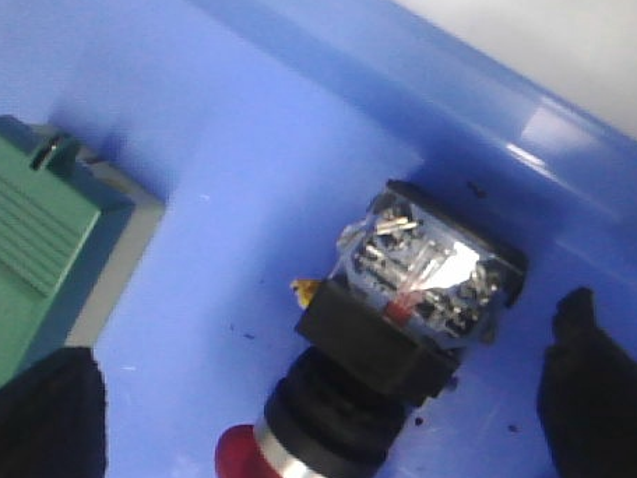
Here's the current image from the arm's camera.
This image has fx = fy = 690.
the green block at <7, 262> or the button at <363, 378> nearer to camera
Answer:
The button
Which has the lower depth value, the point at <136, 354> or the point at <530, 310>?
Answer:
The point at <530, 310>
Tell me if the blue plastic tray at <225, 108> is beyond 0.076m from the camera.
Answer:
Yep
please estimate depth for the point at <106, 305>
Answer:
0.178m
